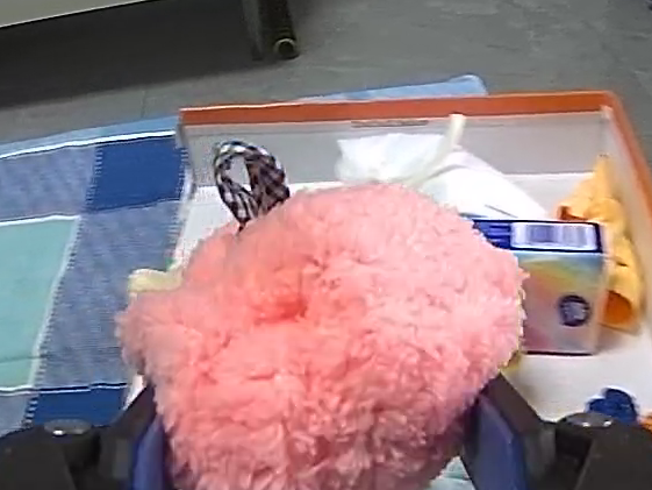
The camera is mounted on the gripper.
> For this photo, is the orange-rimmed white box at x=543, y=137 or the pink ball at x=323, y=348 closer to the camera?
The pink ball
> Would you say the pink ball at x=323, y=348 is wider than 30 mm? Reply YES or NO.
YES
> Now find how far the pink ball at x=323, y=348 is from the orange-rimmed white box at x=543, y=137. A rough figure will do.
14 in
